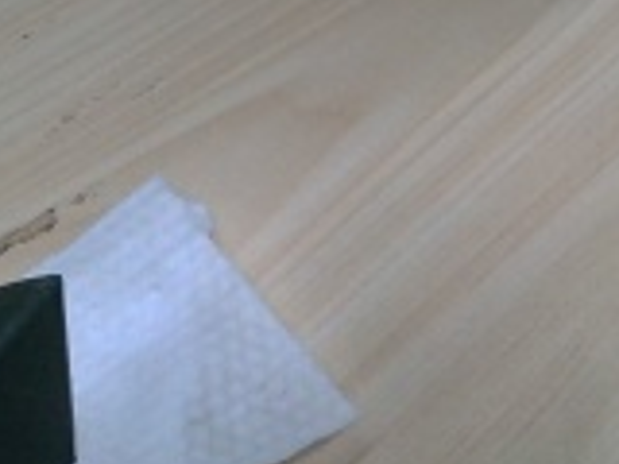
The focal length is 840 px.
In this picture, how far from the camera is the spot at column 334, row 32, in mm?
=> 213 mm
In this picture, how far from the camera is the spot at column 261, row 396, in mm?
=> 148 mm
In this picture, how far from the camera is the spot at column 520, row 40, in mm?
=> 211 mm
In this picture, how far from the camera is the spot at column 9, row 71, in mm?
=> 211 mm
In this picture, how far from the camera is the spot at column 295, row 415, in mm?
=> 148 mm
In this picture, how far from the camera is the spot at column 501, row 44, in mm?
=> 210 mm
